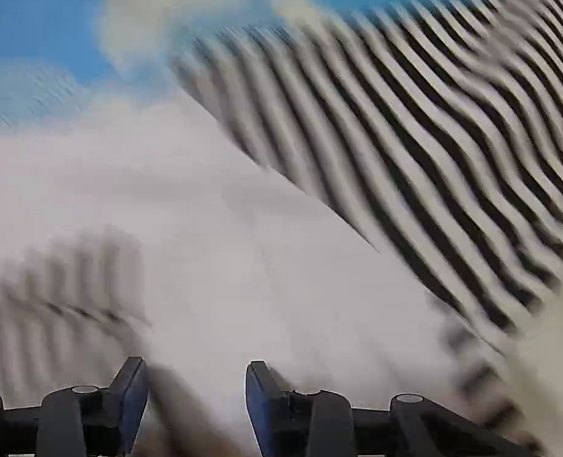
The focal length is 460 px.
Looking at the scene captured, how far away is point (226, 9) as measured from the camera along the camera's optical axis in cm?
30.3

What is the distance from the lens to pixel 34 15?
36.7 centimetres

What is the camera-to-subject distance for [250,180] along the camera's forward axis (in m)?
0.214

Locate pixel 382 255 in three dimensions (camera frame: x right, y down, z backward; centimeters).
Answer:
(4.3, 1.1, -19.4)

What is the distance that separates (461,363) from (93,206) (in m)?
0.186

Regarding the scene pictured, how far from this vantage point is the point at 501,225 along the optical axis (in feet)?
0.637

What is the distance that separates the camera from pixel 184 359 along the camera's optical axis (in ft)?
0.585

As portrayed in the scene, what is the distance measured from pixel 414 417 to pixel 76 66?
0.324 m

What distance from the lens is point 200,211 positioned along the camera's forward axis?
0.683 ft

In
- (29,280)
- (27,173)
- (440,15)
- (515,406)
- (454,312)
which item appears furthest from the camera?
(440,15)

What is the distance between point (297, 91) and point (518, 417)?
19.3cm

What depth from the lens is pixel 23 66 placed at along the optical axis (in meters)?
0.324

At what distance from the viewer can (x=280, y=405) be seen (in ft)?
0.322

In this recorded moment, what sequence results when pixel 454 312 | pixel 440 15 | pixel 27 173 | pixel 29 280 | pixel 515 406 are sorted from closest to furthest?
pixel 515 406 < pixel 454 312 < pixel 29 280 < pixel 27 173 < pixel 440 15

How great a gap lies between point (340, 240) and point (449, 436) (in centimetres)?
12.5

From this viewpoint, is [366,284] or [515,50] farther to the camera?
[515,50]

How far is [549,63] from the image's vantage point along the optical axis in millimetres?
241

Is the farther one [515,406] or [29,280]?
[29,280]

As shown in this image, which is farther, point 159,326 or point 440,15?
point 440,15

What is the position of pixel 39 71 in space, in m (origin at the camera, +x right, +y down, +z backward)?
(-0.185, -0.130, -0.314)

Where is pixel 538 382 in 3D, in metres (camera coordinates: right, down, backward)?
(0.107, 0.058, -0.158)

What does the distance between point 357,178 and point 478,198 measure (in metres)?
0.059

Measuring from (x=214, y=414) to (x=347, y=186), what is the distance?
11.7cm
